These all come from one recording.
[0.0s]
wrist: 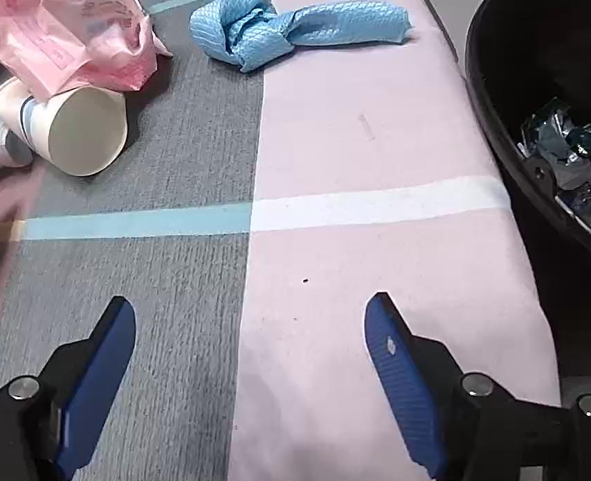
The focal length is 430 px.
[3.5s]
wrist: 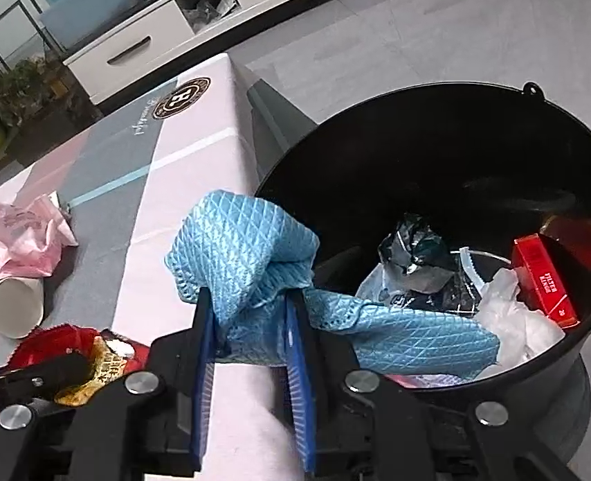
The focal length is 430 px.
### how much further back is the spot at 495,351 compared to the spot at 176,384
2 inches

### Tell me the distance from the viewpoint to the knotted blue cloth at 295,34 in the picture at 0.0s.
9 inches

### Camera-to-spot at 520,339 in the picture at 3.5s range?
10 inches

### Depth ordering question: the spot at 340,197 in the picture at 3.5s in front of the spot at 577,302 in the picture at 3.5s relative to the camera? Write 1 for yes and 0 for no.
0

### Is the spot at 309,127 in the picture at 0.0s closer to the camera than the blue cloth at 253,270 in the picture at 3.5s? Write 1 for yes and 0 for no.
0

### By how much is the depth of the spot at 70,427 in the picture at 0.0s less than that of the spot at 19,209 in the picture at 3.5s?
9 inches

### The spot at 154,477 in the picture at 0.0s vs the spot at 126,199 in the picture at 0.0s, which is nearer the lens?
The spot at 154,477 in the picture at 0.0s

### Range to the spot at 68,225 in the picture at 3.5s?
15 inches

